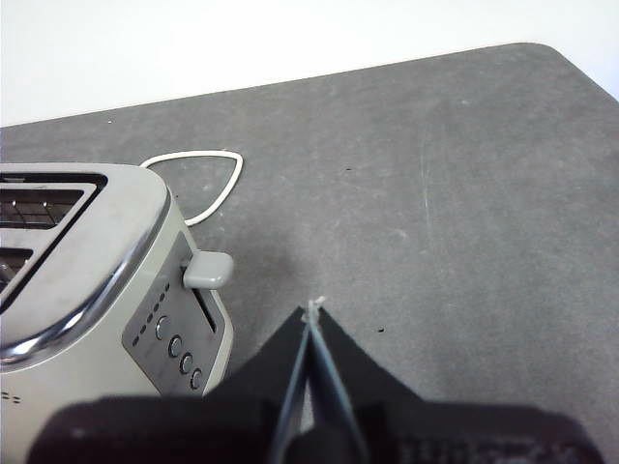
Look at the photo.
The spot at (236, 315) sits 41.5cm from the camera.
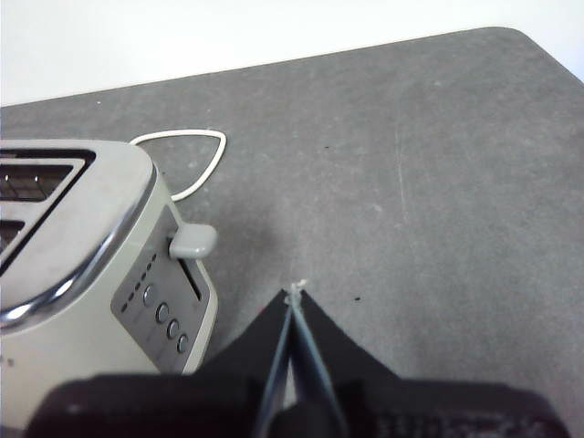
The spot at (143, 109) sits 68.6cm from the camera.
